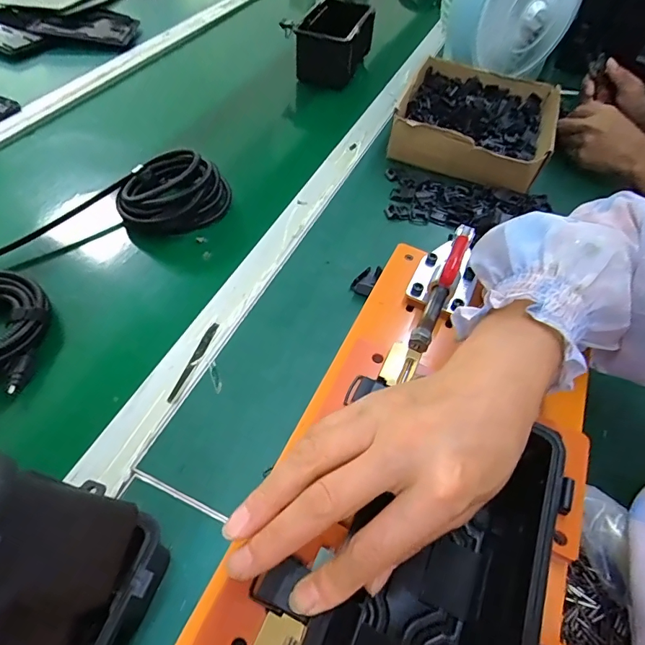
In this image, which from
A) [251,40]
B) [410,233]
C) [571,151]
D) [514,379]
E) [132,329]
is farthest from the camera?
[251,40]

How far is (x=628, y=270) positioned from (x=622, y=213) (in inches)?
1.98

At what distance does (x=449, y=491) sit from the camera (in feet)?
0.60

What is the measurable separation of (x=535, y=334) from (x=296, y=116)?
0.70m

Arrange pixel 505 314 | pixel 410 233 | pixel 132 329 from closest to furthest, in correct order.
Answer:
pixel 505 314 → pixel 132 329 → pixel 410 233

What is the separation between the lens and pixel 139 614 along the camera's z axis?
281 millimetres

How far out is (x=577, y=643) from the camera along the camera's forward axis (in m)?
0.29

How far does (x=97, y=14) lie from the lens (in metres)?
0.79

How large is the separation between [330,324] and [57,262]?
1.020 feet

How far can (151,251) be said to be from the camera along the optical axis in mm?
516

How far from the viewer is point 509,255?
12.36 inches

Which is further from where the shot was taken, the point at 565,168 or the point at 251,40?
the point at 251,40

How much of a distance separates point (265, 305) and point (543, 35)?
2.240ft

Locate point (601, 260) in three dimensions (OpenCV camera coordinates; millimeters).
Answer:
(182, -40, 281)

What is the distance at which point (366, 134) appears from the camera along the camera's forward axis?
650 millimetres

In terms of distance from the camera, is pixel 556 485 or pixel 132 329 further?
pixel 132 329

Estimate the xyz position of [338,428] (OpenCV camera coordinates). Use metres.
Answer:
(0.008, 0.053, 0.214)

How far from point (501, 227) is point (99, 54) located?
78.5 centimetres

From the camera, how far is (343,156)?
24.37 inches

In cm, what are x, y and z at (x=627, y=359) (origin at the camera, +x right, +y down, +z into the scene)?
(23.8, 2.9, 33.5)

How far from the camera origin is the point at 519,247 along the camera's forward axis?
311 millimetres

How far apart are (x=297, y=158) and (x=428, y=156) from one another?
0.38 metres
